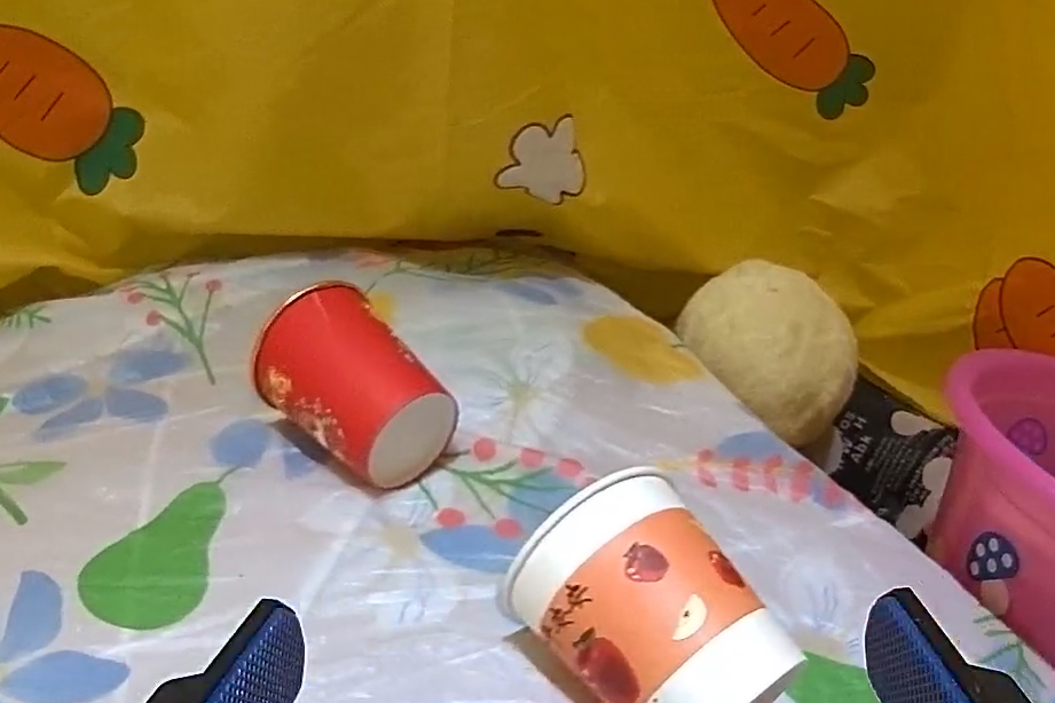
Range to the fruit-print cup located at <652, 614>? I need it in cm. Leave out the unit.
19.3
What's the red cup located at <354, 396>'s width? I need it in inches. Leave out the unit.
2.3
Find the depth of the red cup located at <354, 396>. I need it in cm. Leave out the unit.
28.2
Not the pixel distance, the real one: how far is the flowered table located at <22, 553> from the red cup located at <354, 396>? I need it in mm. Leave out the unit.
171
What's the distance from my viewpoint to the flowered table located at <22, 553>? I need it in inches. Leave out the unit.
8.8
